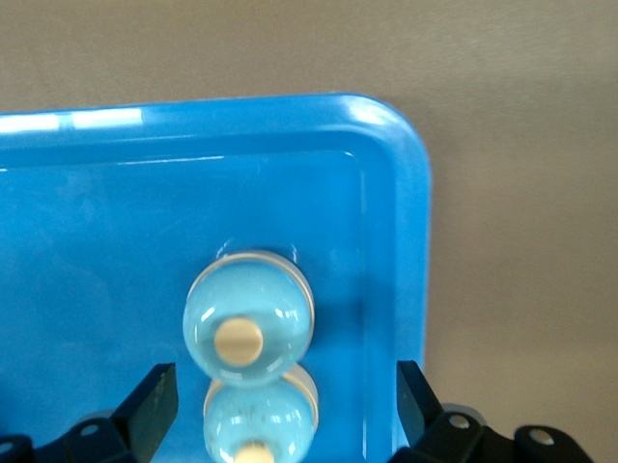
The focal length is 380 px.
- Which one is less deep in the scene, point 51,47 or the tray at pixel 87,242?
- point 51,47
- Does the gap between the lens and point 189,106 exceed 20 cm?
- nope
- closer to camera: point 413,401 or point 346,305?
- point 413,401
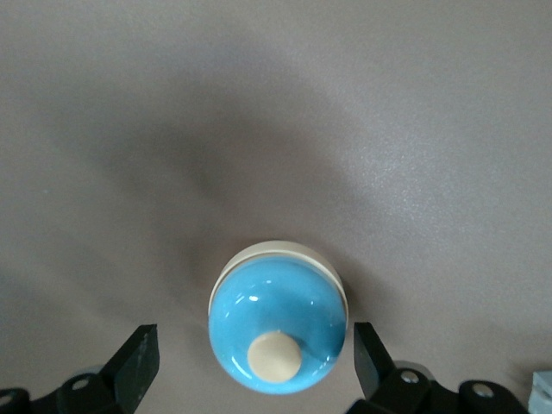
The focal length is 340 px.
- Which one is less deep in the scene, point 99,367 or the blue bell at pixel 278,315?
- the blue bell at pixel 278,315
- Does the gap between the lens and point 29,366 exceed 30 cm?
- nope
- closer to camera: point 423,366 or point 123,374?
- point 123,374
